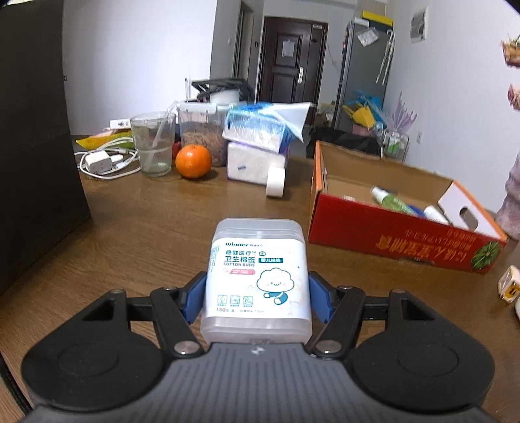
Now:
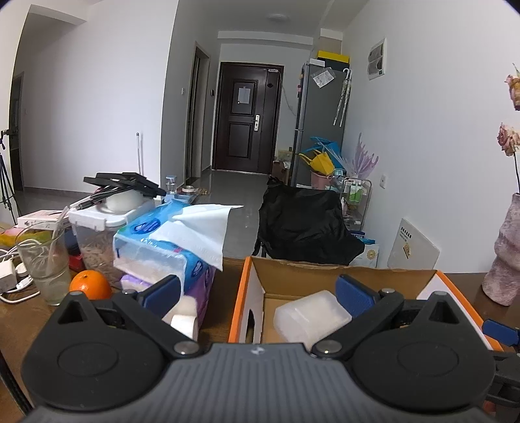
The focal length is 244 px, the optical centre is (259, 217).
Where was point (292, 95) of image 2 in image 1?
[336, 51]
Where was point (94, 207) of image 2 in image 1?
[199, 102]
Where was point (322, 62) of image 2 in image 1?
[367, 23]
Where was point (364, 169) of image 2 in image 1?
[403, 125]
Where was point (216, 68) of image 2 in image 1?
[260, 22]
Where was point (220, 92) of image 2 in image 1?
[264, 44]
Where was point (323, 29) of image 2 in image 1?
out of view
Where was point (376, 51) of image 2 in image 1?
[419, 17]
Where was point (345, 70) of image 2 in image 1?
[389, 32]
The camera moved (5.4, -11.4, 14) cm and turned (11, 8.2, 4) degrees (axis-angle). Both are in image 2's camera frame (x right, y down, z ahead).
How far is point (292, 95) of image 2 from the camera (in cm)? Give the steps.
In image 1: (336, 51)
Lens distortion: too large to triangulate
Depth ≈ 405.9 cm
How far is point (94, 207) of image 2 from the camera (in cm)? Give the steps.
In image 1: (199, 102)
Lens distortion: too large to triangulate
Depth ≈ 30.8 cm
